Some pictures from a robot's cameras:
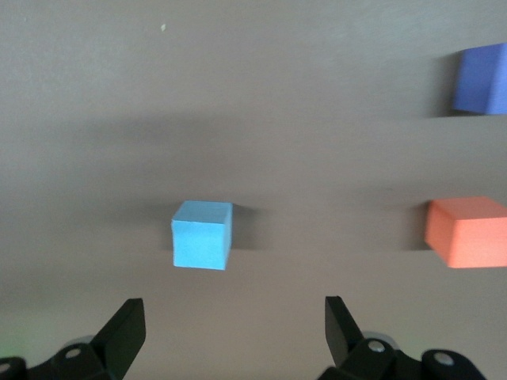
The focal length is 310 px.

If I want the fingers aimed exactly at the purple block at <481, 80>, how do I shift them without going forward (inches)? right: 8.9, then up: 5.9
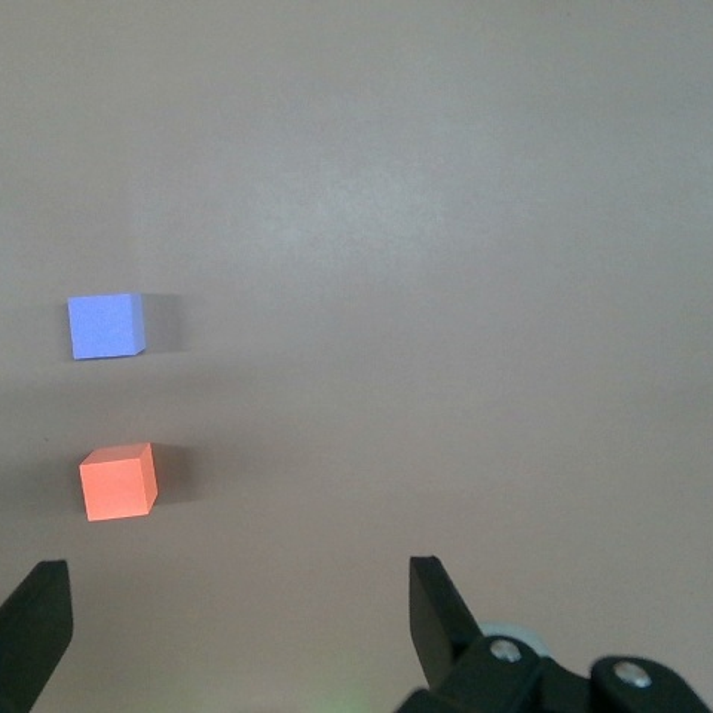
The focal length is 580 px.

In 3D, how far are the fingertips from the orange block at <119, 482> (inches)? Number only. 17.6
